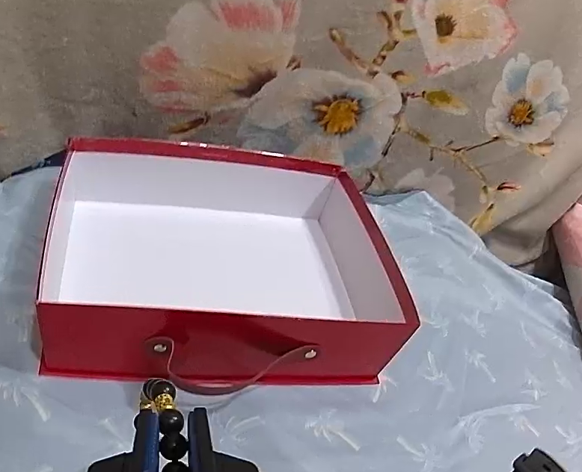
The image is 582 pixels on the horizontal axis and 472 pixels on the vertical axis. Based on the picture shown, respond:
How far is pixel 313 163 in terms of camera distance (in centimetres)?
56.1

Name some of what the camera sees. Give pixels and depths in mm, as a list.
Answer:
- open red box (225,340): 353 mm

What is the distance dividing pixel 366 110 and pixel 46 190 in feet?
1.41

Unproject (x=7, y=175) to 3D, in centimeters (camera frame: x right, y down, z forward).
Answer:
(-37.9, -9.6, 54.2)

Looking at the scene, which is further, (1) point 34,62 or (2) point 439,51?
(2) point 439,51

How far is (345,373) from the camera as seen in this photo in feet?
1.41

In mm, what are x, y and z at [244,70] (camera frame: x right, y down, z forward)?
(-48, -204, 540)

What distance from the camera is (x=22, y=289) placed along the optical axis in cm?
40.0

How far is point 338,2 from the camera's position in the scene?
49.9 cm

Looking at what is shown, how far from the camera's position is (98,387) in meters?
0.34

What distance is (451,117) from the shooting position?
645mm

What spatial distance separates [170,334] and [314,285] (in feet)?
0.75

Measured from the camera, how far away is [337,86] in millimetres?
581

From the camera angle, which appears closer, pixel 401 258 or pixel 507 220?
pixel 401 258

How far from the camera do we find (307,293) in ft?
1.69

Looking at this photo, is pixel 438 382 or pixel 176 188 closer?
pixel 438 382

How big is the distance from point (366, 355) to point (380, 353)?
16 mm

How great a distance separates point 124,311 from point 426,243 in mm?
496
